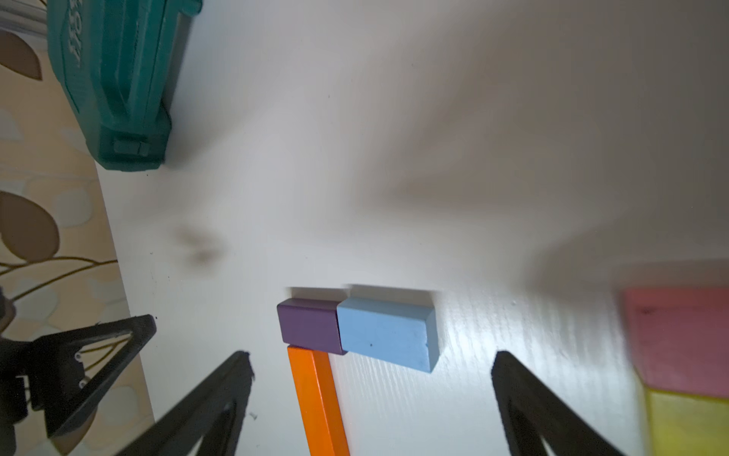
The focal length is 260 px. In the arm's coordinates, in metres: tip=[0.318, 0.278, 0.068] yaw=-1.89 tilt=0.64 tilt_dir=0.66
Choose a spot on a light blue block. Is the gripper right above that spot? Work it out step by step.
Light blue block: pixel (385, 335)
Going straight down, the gripper lands at: (416, 318)
Error right in the picture ≈ -0.018 m
Error up in the picture ≈ -0.014 m
Picture right, in the arm's axes = (cos(yaw), sin(yaw)) = (cos(-1.89), sin(-1.89)) = (-0.314, -0.949)
Picture up, in the arm's axes = (-sin(yaw), cos(yaw)) = (0.949, -0.314)
Move = error right × picture right + error up × picture up = -0.018 × (-0.314, -0.949) + (-0.014) × (0.949, -0.314) = (-0.008, 0.021) m
Goal = tip + move = (0.318, 0.278) + (-0.008, 0.021) = (0.310, 0.299) m
Distance to move = √((-0.008)² + 0.021²) = 0.022 m
Lined up (within 0.02 m)? 0.022 ≥ 0.02, so no
